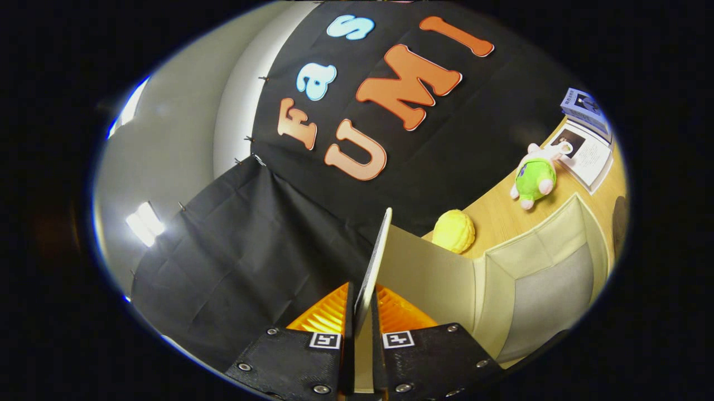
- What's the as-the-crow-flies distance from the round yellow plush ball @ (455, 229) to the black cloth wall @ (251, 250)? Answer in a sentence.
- Measured point to point, the round yellow plush ball @ (455, 229) and the black cloth wall @ (251, 250) are 98.3 cm apart.
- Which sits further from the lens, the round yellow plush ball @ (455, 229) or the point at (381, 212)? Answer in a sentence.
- Of the point at (381, 212) and the round yellow plush ball @ (455, 229), the one with the larger depth is the point at (381, 212).
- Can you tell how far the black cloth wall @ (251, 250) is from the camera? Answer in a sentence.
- Seen from the camera, the black cloth wall @ (251, 250) lies at a depth of 85.5 cm.
